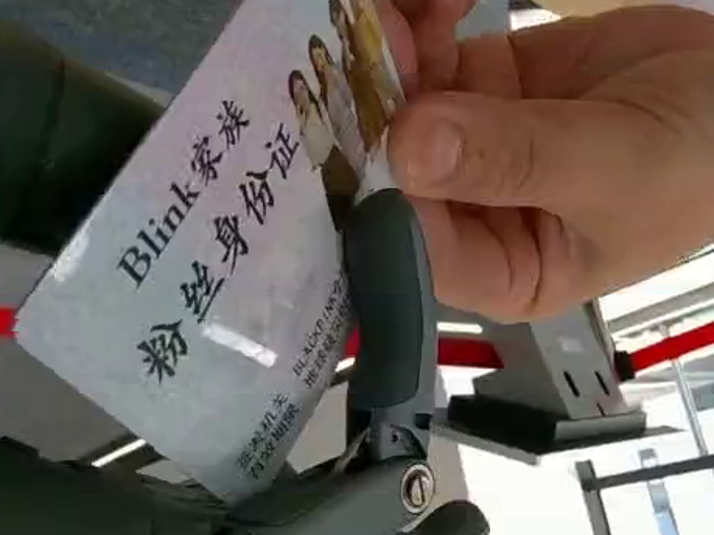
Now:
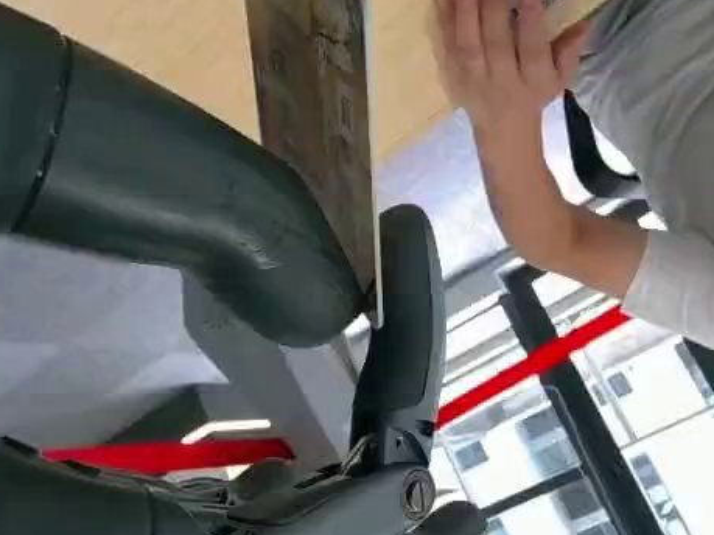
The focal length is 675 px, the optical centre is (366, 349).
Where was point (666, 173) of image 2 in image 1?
out of view
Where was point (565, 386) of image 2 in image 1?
out of view
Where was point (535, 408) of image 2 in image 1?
out of view
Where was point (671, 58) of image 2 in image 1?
out of view
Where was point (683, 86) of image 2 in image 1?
out of view
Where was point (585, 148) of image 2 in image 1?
out of view
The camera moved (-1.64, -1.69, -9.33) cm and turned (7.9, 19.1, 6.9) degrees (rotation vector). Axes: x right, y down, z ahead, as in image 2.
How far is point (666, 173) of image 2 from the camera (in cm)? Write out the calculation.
Same point in image 1: out of view, so can't triangulate
Estimated depth ≈ 88.4 cm
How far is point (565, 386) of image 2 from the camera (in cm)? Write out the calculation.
Same point in image 1: out of view, so can't triangulate
Estimated depth ≈ 355.2 cm
